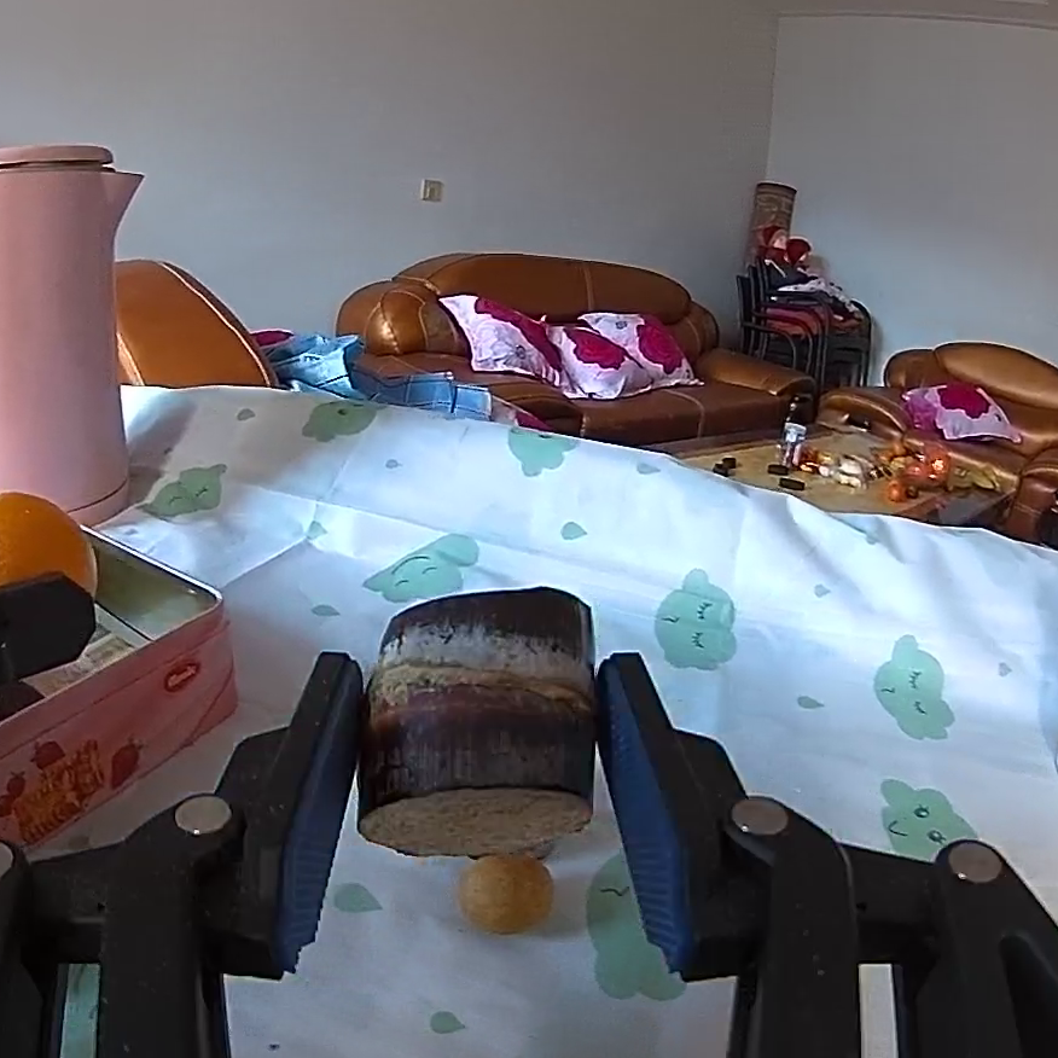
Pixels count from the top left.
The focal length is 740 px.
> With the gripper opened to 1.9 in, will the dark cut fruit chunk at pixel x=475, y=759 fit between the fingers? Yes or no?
yes
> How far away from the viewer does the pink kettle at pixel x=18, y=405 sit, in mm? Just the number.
365
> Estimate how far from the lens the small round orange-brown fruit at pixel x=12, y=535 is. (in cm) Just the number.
13.5
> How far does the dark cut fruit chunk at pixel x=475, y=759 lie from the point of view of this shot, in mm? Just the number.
96
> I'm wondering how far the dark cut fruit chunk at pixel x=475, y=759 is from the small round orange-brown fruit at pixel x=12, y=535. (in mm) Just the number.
109
